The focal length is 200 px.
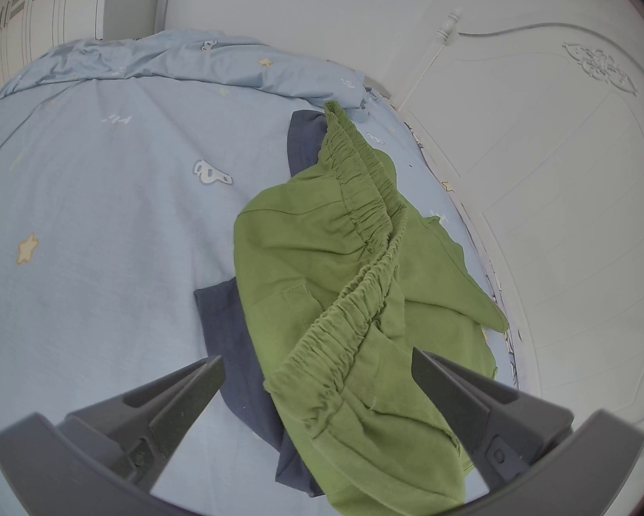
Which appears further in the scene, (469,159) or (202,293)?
(469,159)

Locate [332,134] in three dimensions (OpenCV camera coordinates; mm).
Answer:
(14, -147, 221)

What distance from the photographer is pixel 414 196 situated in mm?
386

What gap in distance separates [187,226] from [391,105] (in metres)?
1.057

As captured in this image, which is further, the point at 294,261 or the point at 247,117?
the point at 247,117

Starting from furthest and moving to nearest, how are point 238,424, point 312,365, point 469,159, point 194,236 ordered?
1. point 469,159
2. point 194,236
3. point 238,424
4. point 312,365

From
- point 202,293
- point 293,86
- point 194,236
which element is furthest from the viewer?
point 293,86

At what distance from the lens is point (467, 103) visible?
0.449 metres

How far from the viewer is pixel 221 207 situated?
19.9 cm

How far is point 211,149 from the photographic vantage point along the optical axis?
23.3 cm

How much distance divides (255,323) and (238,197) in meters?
0.151

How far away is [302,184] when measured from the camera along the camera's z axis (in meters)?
0.188

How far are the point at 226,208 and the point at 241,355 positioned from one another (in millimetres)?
148

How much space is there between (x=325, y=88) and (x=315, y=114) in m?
0.175

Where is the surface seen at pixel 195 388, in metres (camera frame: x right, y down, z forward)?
(-0.047, 0.049, 0.060)

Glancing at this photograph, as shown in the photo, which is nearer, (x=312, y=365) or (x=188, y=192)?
(x=312, y=365)

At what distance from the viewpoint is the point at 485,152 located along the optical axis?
1.352 feet

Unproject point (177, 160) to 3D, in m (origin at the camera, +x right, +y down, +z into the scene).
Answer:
(-0.178, -0.121, 0.203)

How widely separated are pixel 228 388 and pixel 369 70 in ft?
5.497

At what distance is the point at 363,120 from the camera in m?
0.499

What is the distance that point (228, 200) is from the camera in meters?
0.207

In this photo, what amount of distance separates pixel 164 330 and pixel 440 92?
3.153ft

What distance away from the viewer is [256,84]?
1.215ft
